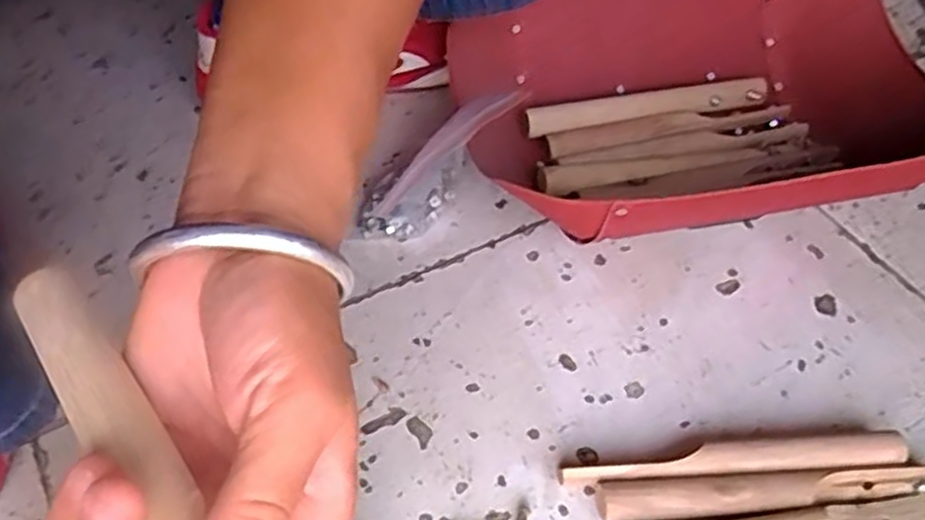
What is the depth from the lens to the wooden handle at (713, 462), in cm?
41.3
